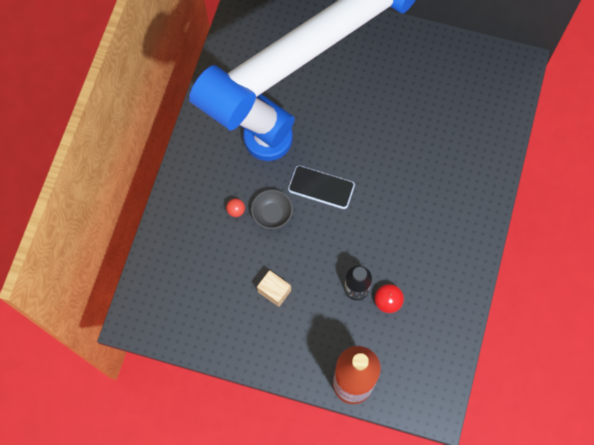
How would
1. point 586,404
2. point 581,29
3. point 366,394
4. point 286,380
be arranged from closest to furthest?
point 366,394
point 286,380
point 586,404
point 581,29

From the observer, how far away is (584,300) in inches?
112.49

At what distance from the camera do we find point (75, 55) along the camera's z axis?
10.284 ft

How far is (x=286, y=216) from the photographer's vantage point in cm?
217.0

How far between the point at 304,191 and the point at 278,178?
7.3 centimetres

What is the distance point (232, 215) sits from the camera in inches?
85.05

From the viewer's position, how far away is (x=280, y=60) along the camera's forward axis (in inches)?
71.74

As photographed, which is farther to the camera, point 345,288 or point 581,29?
point 581,29

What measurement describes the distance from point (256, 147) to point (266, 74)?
1.331 ft

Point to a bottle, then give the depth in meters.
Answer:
[358, 282], 2.015 meters

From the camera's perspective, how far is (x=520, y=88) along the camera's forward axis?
2.279 metres

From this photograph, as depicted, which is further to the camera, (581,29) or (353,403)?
(581,29)

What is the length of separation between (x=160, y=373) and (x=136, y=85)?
38.58 inches

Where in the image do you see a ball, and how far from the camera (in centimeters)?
(235,208), 214.7 centimeters

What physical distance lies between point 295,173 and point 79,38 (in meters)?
1.304

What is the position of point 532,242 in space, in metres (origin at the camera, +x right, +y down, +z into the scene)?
(0.741, 0.064, 2.915)

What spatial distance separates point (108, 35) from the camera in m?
1.958

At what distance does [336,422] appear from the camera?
108.33 inches

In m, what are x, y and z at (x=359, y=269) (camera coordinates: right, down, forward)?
(0.136, 0.102, 2.004)
